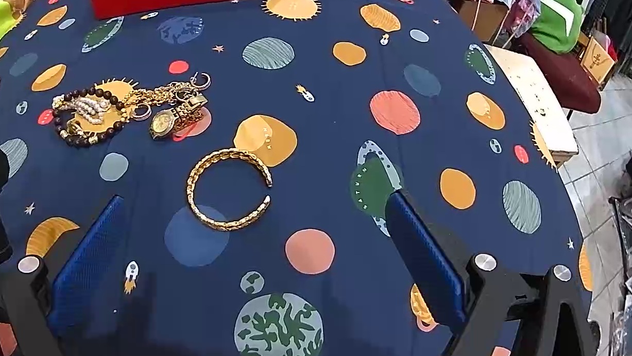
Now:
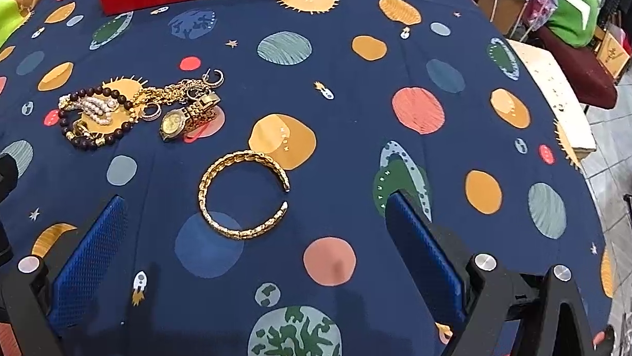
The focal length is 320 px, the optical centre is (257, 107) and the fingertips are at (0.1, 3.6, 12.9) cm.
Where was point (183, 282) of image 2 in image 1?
[173, 271]
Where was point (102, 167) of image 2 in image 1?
[95, 164]
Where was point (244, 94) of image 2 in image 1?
[230, 96]
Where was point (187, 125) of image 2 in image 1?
[176, 124]
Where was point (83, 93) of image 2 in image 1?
[77, 94]
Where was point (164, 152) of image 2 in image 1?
[153, 150]
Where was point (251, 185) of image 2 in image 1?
[236, 180]
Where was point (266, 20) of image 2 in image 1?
[251, 27]
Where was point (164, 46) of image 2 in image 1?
[154, 50]
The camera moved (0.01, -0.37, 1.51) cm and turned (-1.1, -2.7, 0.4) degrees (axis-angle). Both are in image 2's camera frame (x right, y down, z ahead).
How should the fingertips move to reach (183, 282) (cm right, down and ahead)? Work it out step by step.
Match in image 1: (173, 271)
Lens distortion: too large to triangulate
Depth by eye ≈ 16.1 cm
Right of the camera ≈ -4.3 cm
Down from the camera ≈ 10.0 cm
Offset = (right, down, depth) − fingertips = (-4.3, 10.0, 16.1) − (0.1, 3.6, 12.9) = (-4.4, 6.4, 3.2) cm
Between the fingers? no
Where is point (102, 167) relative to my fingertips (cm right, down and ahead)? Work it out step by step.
Match in image 1: (95, 164)
Lens distortion: too large to triangulate
Depth by eye ≈ 21.3 cm
Right of the camera ≈ -11.4 cm
Down from the camera ≈ 4.4 cm
Offset = (right, down, depth) − fingertips = (-11.4, 4.4, 21.3) − (0.1, 3.6, 12.9) = (-11.5, 0.8, 8.4) cm
Between the fingers? no
